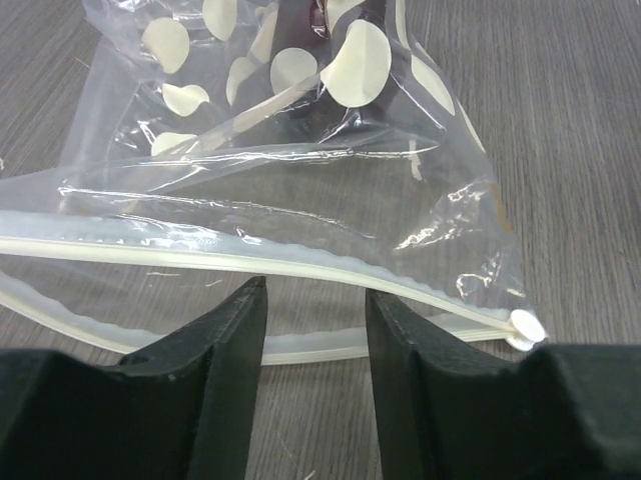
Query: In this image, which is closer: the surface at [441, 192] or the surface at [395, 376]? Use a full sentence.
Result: The surface at [441, 192] and the surface at [395, 376] differ in depth, and the closer of them is the surface at [395, 376].
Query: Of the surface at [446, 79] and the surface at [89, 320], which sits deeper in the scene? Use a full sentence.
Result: Between the surface at [446, 79] and the surface at [89, 320], the more distant from the lens is the surface at [446, 79].
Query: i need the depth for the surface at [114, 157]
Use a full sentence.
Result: In camera coordinates, the surface at [114, 157] has a depth of 22.7 centimetres.
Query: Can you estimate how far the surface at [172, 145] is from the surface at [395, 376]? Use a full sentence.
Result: The segment joining the surface at [395, 376] and the surface at [172, 145] has a length of 17.7 centimetres.
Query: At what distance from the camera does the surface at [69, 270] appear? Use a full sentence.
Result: Along the camera's viewing axis, the surface at [69, 270] is 19.8 centimetres out.
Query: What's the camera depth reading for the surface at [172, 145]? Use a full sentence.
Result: The range from the camera to the surface at [172, 145] is 20.9 centimetres.
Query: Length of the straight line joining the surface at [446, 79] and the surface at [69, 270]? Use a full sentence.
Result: As the crow flies, the surface at [446, 79] to the surface at [69, 270] is 24.7 centimetres.
